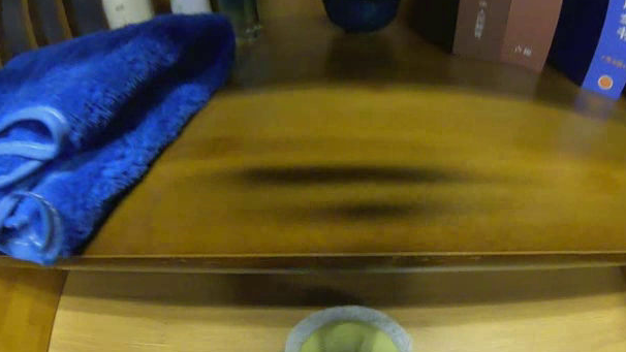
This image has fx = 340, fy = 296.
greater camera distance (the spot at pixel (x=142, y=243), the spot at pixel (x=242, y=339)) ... spot at pixel (x=242, y=339)
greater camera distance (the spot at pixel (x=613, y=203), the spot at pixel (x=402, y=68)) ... spot at pixel (x=402, y=68)
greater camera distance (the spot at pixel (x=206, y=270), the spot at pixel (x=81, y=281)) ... spot at pixel (x=81, y=281)
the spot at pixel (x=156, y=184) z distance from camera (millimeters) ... 131
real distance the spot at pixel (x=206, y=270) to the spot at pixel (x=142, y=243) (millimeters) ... 28
